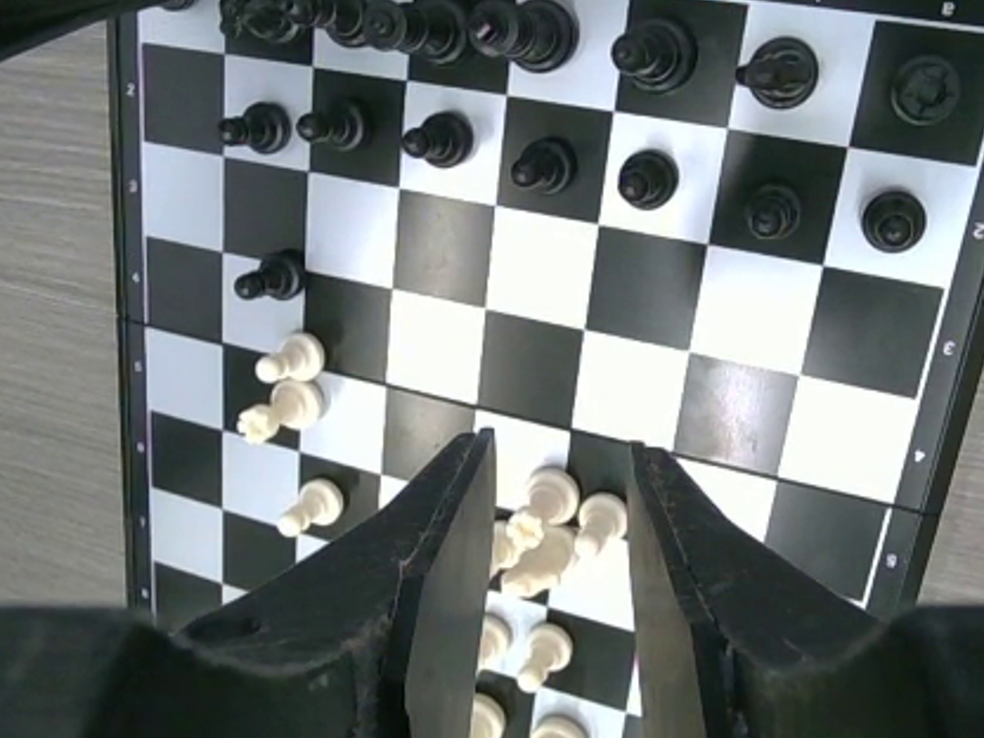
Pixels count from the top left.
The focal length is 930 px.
> Poking the board at pixel (803, 365) so it moves away from the image's vertical centre line: left or right side?
left
> In top-left-origin pixel coordinates, is the y of the black pawn at pixel (441, 140) minus the y of the white pawn at pixel (320, 500) negative or positive?
negative
